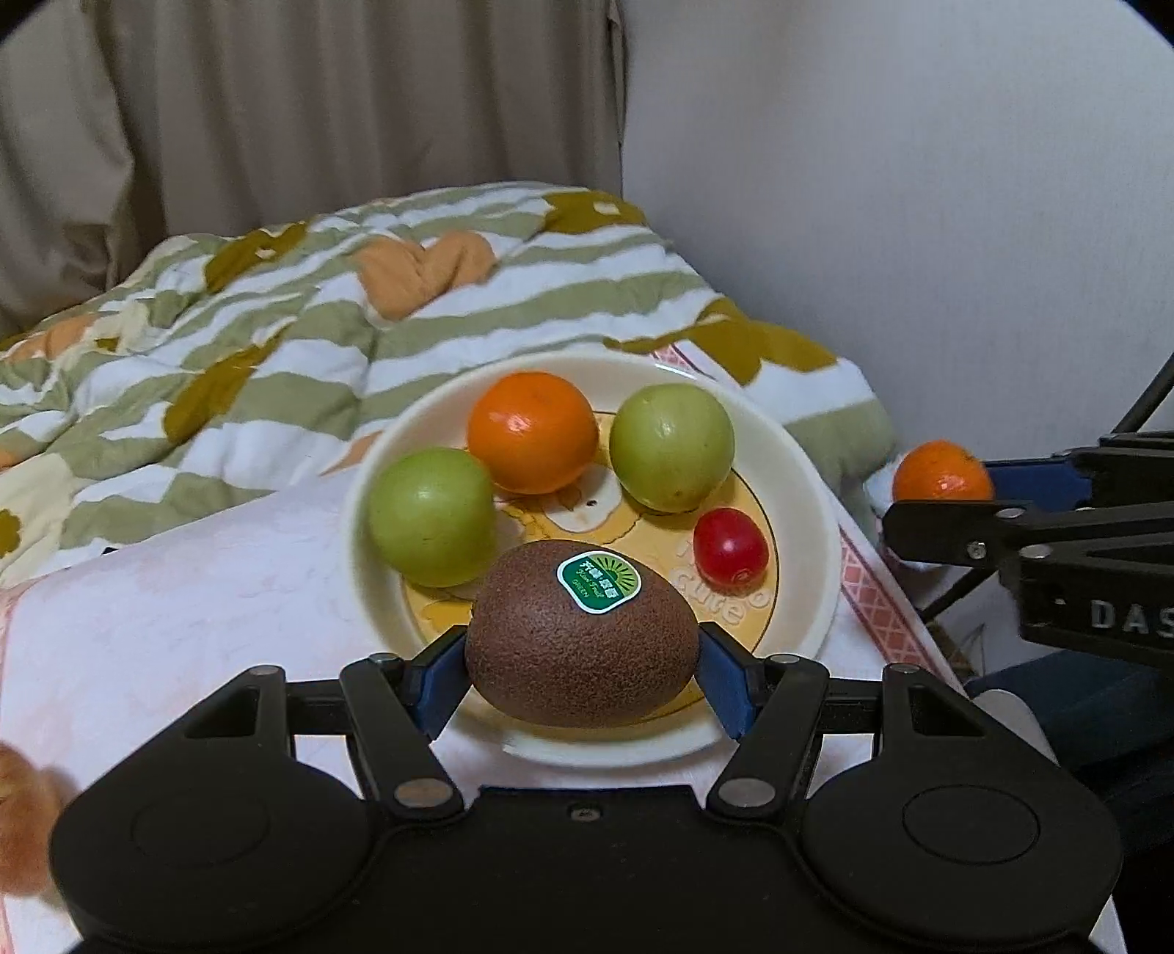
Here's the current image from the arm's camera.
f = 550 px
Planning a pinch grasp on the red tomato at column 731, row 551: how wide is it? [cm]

3.0 cm

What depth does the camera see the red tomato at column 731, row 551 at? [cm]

20.8 cm

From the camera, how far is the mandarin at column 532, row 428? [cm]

22.4 cm

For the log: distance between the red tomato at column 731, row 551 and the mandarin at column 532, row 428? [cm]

9.4 cm

